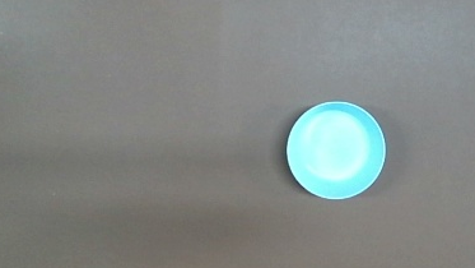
Q: What's the camera depth reading for the blue bowl?
A: 63.8 cm
B: 33.6 cm
A: A
Q: the blue bowl, width
A: 12.2 cm
B: 23.6 cm
A: A
